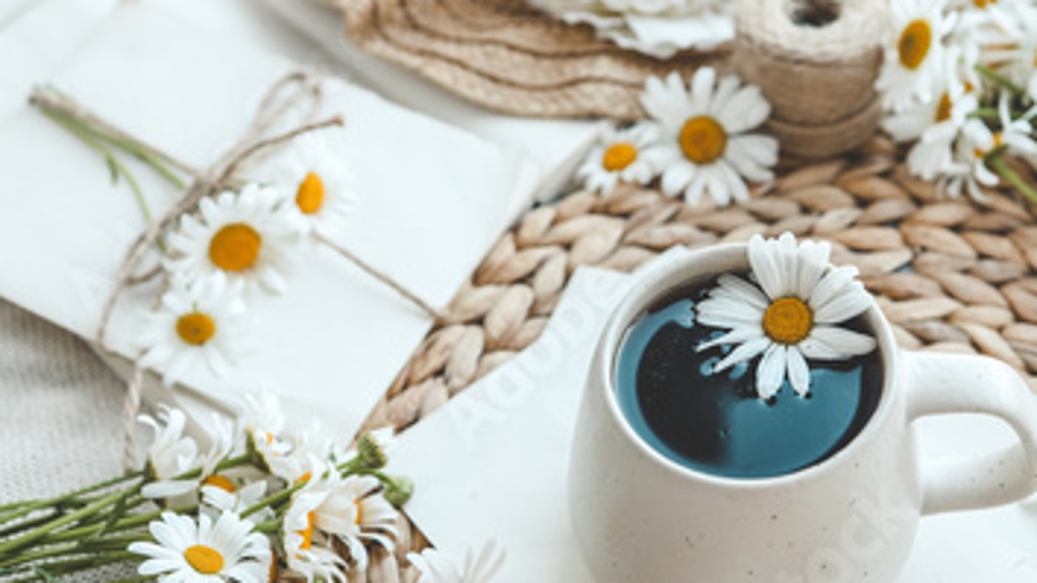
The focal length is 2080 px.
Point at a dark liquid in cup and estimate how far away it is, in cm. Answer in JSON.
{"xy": [730, 399], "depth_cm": 54.1}
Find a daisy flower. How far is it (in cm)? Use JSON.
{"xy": [786, 312], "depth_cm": 54.6}
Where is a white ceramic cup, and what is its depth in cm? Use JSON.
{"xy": [786, 520], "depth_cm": 52.8}
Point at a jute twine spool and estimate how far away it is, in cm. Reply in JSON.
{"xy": [812, 57], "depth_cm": 67.1}
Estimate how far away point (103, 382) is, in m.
0.675
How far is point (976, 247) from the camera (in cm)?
68.1
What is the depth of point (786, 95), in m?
0.686
